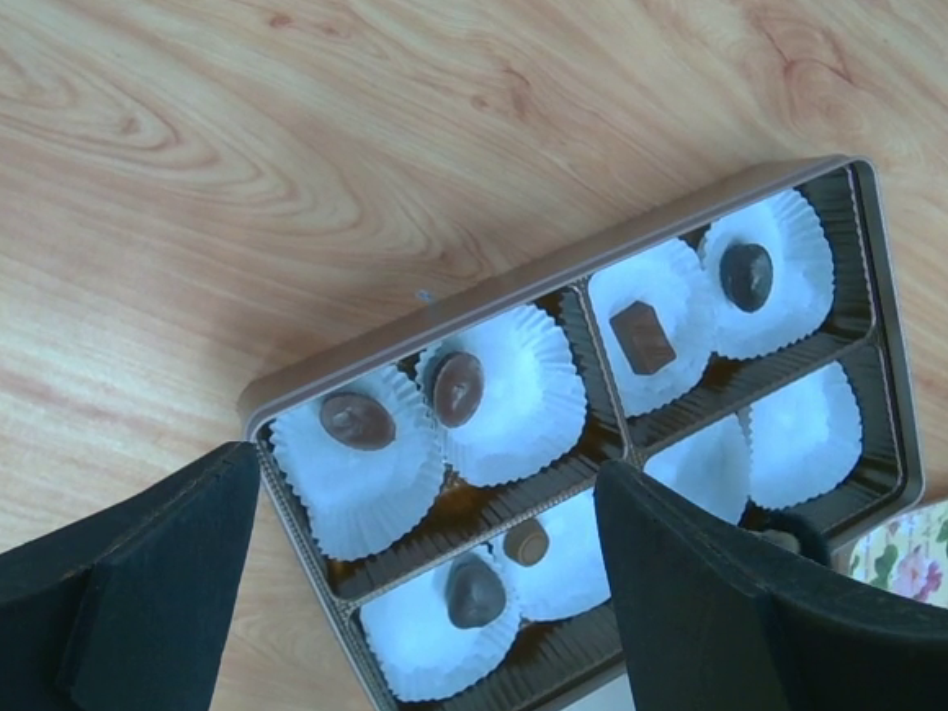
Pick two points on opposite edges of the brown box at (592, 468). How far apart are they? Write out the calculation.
Real span ≈ 31.8 cm
Opposite edges: (316, 590), (899, 334)
Span in pixels = √((899 - 316)² + (590 - 334)²) = 637 px
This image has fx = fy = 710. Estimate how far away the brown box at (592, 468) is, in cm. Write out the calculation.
Depth = focal length · real span / span in pixels = 710 · 31.8 / 637 = 35.4 cm
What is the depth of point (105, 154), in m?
0.291
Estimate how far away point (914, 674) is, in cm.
5.2
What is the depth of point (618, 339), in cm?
36.9
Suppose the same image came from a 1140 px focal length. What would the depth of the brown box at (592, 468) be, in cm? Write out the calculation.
Depth = focal length · real span / span in pixels = 1140 · 31.8 / 637 = 56.9 cm
